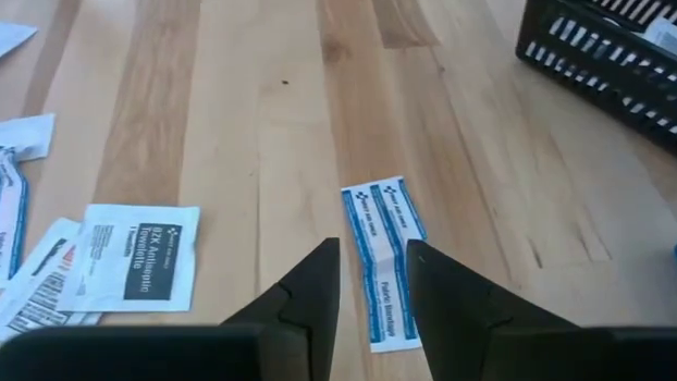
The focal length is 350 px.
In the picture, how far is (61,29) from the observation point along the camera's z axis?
24.6 cm

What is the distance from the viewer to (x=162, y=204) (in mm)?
183

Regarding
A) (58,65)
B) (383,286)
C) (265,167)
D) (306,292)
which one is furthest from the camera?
(58,65)

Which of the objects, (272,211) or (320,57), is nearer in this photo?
(272,211)

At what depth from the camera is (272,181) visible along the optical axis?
190mm

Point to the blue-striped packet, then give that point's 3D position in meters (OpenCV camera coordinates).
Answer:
(385,261), at (0.023, 0.034, 0.169)

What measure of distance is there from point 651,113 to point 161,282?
0.266 m

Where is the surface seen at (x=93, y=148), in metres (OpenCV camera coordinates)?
(-0.139, -0.024, 0.199)

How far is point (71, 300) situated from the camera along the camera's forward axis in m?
0.158

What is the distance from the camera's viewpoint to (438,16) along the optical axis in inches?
10.05

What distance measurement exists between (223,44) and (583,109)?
23.6cm

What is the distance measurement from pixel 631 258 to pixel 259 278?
0.180 m

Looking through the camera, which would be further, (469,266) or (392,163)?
(392,163)

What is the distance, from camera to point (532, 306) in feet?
0.215

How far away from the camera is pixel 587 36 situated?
0.188 m

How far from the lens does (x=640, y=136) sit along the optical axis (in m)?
0.205

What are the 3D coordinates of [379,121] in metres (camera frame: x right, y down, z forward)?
(0.024, -0.041, 0.209)

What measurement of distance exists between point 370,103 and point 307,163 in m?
0.057
